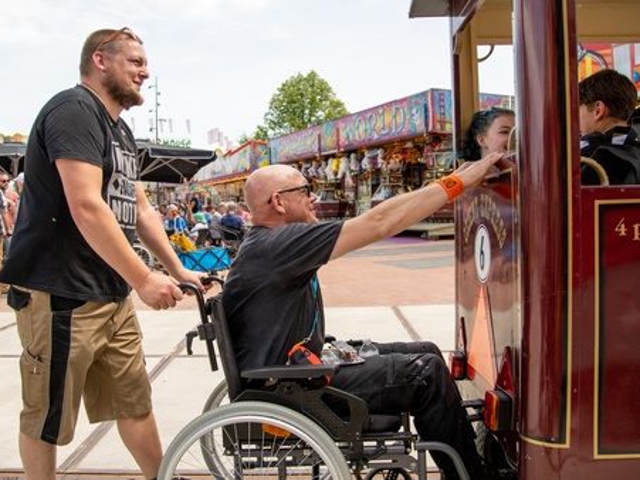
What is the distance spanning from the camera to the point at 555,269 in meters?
1.67

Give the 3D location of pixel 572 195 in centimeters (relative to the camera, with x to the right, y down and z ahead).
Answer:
(70, -12, 167)

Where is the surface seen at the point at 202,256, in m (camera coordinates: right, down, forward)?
(-1.74, 0.24, 8.62)

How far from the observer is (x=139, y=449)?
2243 millimetres

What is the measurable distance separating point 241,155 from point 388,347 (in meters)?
29.7

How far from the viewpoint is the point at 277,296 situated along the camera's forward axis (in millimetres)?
1947

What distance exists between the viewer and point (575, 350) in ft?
5.56

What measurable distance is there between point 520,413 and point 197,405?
224cm

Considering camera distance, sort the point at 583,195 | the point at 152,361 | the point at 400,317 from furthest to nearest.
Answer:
the point at 400,317
the point at 152,361
the point at 583,195

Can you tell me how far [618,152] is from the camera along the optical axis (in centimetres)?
207

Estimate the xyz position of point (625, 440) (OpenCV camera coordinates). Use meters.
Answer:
(0.89, 0.59, 1.75)

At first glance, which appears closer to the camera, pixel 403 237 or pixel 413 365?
pixel 413 365

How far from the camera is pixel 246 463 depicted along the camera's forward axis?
78.2 inches

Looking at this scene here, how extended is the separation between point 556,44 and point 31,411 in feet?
6.61

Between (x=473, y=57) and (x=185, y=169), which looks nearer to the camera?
(x=473, y=57)

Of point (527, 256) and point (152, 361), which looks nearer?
point (527, 256)

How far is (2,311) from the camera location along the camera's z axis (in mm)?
6376

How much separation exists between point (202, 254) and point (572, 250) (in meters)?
7.36

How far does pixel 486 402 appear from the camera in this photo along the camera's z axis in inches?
77.4

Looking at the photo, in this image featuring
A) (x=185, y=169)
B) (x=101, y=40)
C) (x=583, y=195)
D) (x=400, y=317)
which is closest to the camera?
(x=583, y=195)

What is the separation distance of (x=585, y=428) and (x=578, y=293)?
1.31 ft

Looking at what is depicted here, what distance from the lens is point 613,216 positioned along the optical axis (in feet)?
5.57

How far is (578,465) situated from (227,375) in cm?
109
